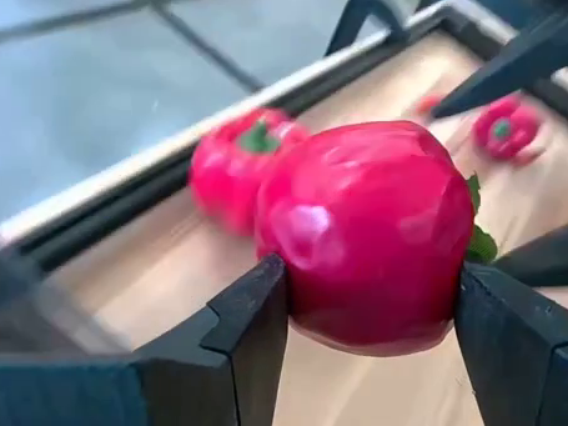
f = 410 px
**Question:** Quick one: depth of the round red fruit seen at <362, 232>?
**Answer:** About 9.0cm.

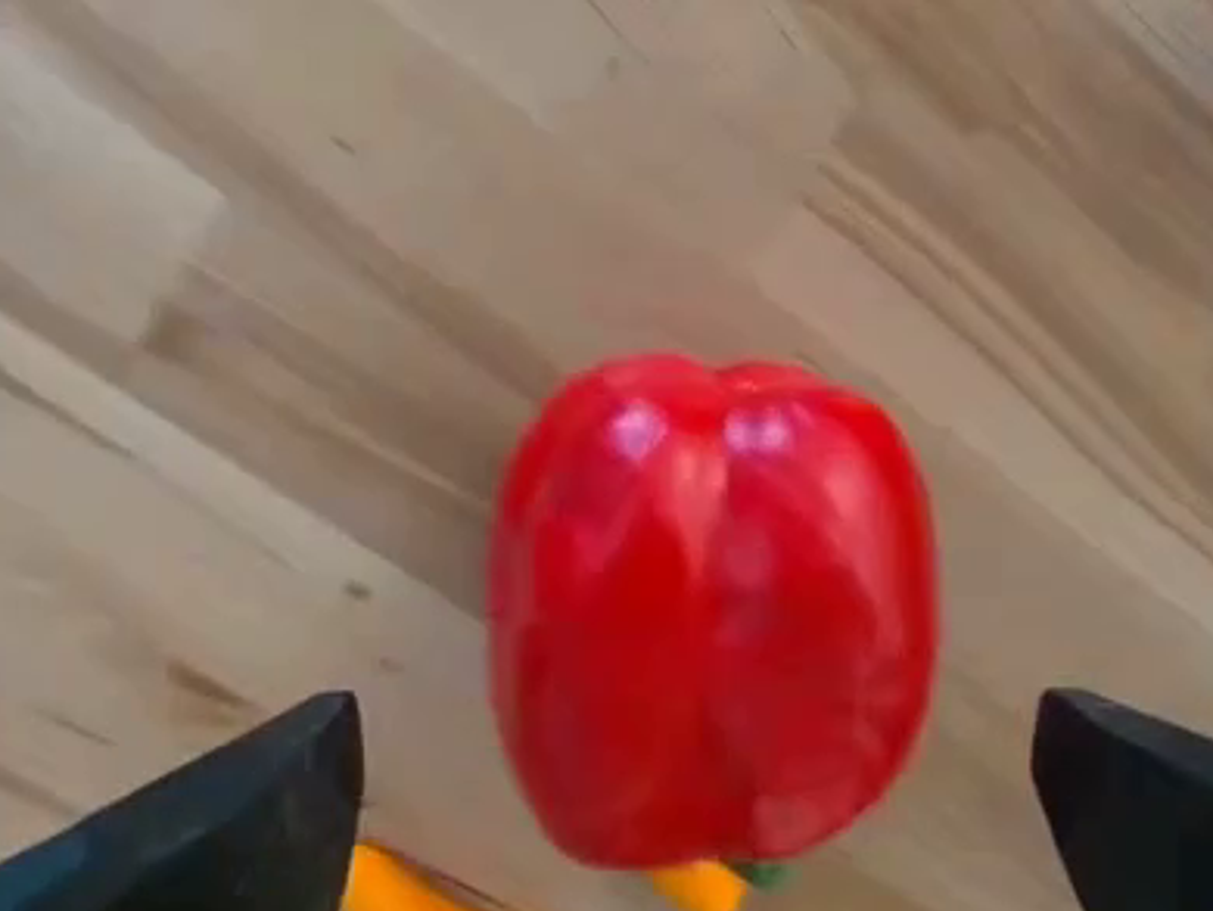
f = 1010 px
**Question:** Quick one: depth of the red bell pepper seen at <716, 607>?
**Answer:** About 14.5cm.

